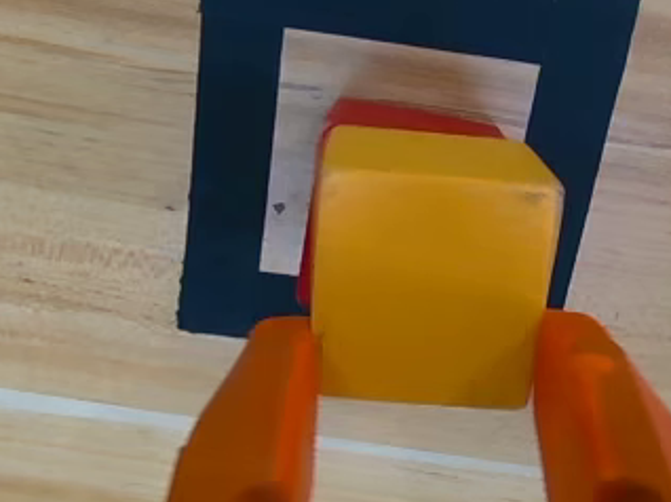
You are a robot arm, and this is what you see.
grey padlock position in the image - Can't see any grey padlock.
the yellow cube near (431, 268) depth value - 139 mm.
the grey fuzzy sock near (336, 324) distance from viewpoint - Not in view.
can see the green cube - NO.
